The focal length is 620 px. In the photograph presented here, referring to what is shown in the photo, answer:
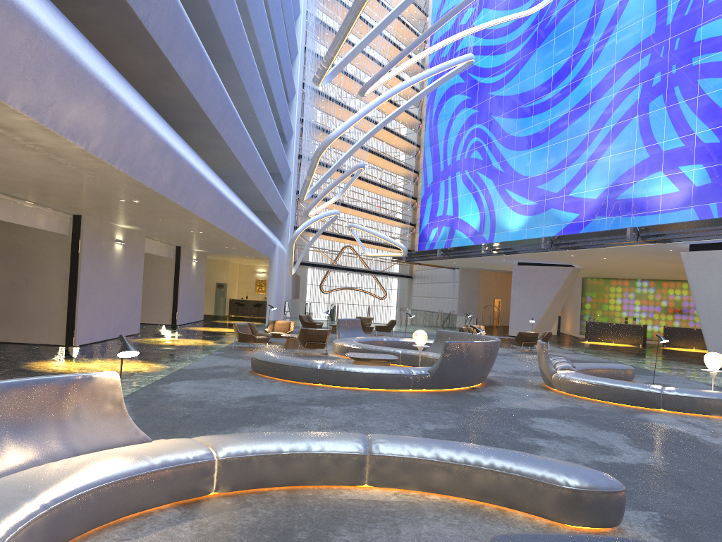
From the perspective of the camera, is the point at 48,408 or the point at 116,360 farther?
the point at 116,360

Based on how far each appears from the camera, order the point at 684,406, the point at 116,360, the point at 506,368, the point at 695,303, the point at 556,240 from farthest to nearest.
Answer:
1. the point at 556,240
2. the point at 695,303
3. the point at 506,368
4. the point at 116,360
5. the point at 684,406

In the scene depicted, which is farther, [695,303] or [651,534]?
[695,303]

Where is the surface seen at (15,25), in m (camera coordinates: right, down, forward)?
(-3.18, -2.46, 5.75)

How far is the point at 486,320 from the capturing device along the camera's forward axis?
159 feet

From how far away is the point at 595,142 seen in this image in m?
26.6

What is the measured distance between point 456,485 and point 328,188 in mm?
26423

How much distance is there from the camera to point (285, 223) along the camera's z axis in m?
39.8

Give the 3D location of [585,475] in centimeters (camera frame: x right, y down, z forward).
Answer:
(181, 147, 504)

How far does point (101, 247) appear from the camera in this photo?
1770 centimetres

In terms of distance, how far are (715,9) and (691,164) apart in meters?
5.20

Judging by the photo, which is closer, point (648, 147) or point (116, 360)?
point (116, 360)

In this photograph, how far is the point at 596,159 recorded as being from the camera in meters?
26.4

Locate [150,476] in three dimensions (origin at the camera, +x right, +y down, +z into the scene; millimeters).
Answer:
(-1585, 1387, 4706)

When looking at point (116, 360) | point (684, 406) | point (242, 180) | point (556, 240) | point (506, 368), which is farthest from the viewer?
point (242, 180)

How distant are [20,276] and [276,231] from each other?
24.0 metres

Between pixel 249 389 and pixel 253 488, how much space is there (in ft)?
18.5

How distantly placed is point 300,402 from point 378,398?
5.07 feet

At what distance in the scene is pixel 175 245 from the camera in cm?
2675

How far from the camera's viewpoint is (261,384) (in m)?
11.5

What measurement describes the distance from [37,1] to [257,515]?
563 centimetres

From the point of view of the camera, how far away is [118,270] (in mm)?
19206

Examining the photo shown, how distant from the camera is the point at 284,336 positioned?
19075 millimetres
